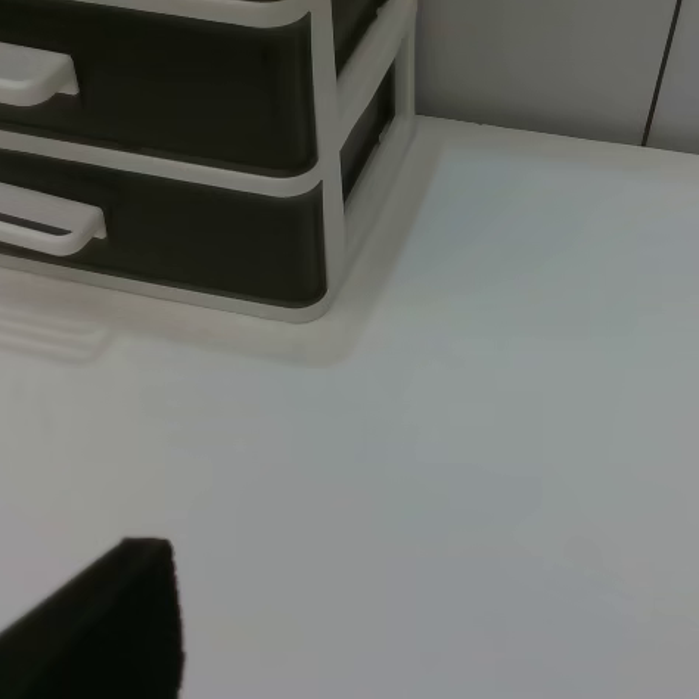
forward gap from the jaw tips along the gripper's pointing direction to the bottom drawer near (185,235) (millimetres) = 369
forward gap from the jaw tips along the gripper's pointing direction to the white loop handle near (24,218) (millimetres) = 365
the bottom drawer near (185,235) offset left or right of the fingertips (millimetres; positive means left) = 133
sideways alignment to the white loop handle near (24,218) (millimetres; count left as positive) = 212
